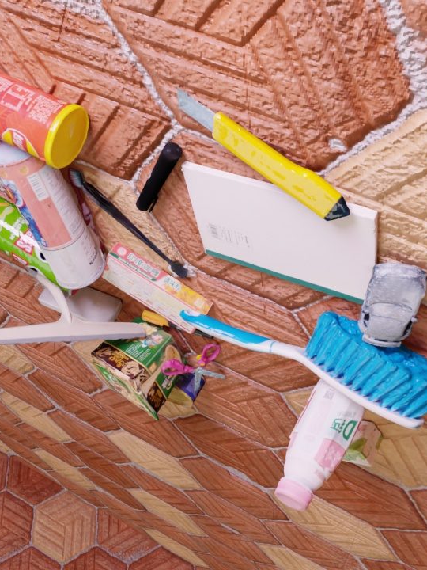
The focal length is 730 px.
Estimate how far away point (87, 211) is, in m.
0.949
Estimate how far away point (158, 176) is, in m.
0.786
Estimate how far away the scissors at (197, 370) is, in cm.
111.1
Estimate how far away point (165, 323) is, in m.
1.073
